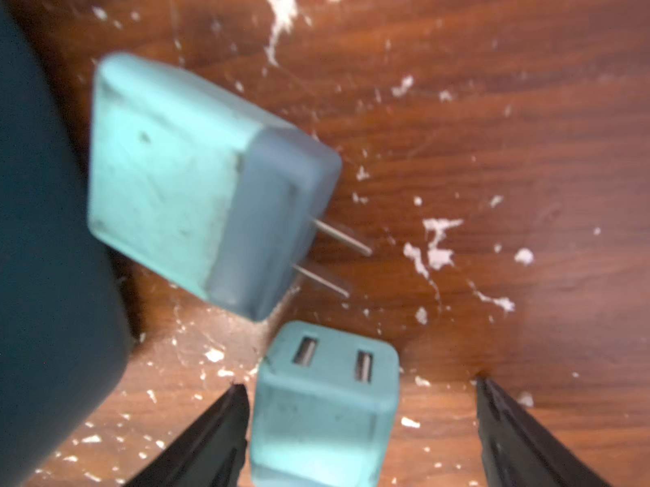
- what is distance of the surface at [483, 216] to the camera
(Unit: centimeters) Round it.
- approximately 7cm
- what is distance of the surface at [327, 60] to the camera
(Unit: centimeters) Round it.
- approximately 7cm
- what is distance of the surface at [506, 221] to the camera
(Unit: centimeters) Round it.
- approximately 7cm
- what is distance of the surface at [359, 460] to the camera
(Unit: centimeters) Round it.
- approximately 8cm
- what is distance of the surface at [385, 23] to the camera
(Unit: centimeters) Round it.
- approximately 6cm
